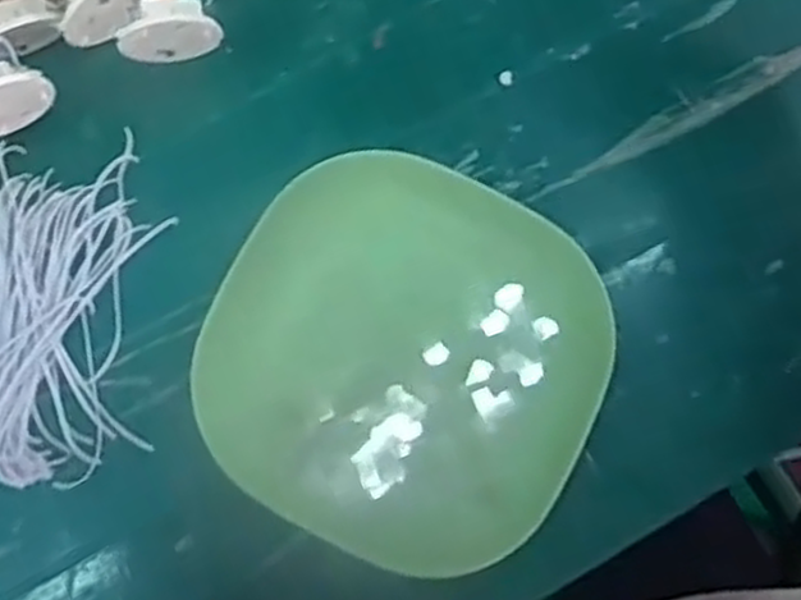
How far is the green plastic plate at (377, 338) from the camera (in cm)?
36.9
